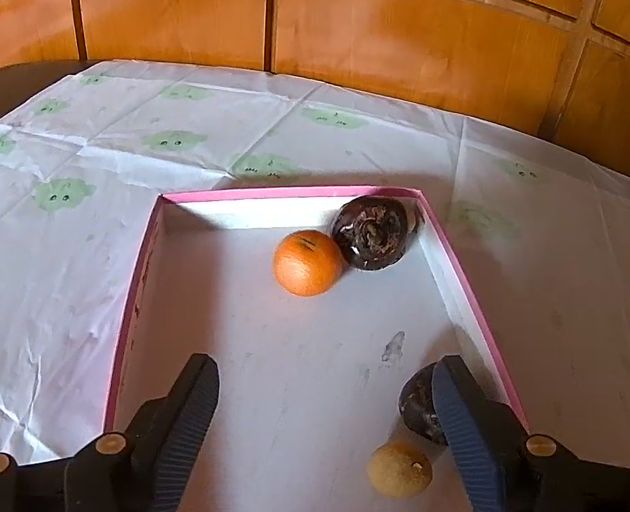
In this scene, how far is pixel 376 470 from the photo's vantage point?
162 millimetres

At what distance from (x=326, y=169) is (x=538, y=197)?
0.676 ft

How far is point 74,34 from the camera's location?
1.892 feet

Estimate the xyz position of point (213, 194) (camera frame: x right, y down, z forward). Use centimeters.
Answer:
(-6.9, -4.1, 27.6)

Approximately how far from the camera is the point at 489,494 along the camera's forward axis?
6.9 centimetres

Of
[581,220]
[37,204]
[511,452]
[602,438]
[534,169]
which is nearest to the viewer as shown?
[511,452]

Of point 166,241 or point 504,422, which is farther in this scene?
point 166,241

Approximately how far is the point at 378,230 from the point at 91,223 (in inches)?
8.51

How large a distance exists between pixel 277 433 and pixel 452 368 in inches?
4.41

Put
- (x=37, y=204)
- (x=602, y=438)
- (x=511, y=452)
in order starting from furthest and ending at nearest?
(x=37, y=204) → (x=602, y=438) → (x=511, y=452)

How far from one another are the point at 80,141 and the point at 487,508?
45.0 centimetres

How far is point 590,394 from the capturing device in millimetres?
212

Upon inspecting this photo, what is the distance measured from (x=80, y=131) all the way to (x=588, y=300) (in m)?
0.51

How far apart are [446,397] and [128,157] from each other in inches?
13.78

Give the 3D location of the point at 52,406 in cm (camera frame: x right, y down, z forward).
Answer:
(-14.2, 8.2, 18.3)

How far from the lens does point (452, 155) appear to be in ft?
1.29

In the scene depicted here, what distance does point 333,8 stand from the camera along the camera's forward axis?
0.45 m

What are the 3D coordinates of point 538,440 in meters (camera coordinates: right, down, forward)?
(0.047, 0.040, 0.074)

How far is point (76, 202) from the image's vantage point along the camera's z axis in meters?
0.31

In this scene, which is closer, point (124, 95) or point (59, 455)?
point (59, 455)

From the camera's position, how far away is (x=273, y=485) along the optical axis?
0.17 meters

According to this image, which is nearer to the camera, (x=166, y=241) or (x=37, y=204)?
(x=166, y=241)

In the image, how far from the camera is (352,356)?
22.4 centimetres
